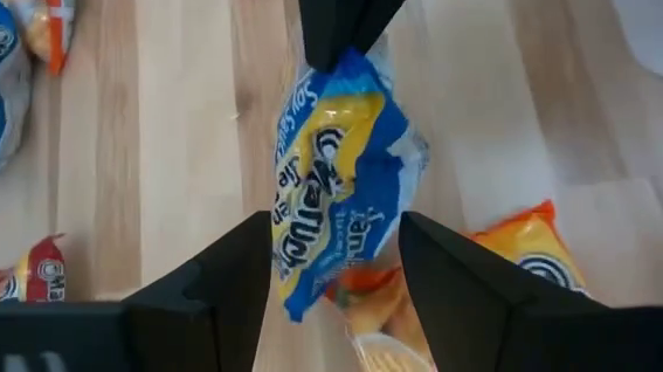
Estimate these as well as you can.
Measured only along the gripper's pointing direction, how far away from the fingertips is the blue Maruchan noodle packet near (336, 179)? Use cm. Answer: 1.1
